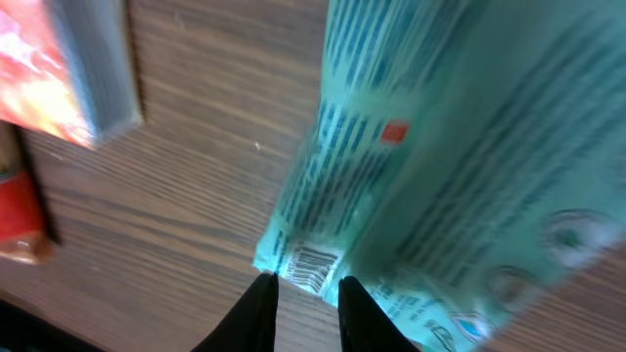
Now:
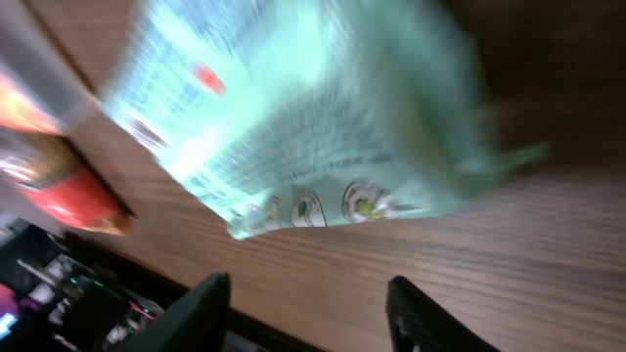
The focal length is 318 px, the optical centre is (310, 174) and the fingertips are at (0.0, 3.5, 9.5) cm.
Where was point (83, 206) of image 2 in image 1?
[3, 223]
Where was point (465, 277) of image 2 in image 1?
out of view
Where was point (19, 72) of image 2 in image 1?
[80, 56]
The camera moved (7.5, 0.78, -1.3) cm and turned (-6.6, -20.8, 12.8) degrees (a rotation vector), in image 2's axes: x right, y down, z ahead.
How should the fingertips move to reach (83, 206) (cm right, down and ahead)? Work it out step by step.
In image 1: (3, 223)
Lens distortion: small
Corrected for the turn = (3, 223) rotated by (6.6, 20.8, -12.8) degrees = (186, 220)
Disparity in x = 186 - 83 = 103 px
Pixels from centre = 186 - 310 = -124 px
Depth = (focal length * move right - pixels from centre * move ahead) / disparity = (318 * 7.5 - (-124) * (-1.3)) / 103 = (2385 - 161.2) / 103 = 2223.8 / 103 = 21.6 cm
Right of the camera ~ -15.6 cm
Down from the camera ~ 2.2 cm
From the fingertips = (right, down, depth) - fingertips = (-15.6, 2.2, 21.6) - (0.0, 3.5, 9.5) = (-15.6, -1.3, 12.1) cm
Would the fingertips close on that exact spot? no
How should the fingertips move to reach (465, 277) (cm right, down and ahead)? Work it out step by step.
In image 1: out of view, so can't triangulate
Depth ~ 11.6 cm
Right of the camera = (x - centre x) * depth / focal length = (465 - 310) * 11.6 / 318 = 5.7 cm
Down from the camera = (y - centre y) * depth / focal length = (277 - 174) * 11.6 / 318 = 3.8 cm
From the fingertips = (right, down, depth) - fingertips = (5.7, 3.8, 11.6) - (0.0, 3.5, 9.5) = (5.7, 0.3, 2.1) cm
Would the fingertips close on that exact spot? no
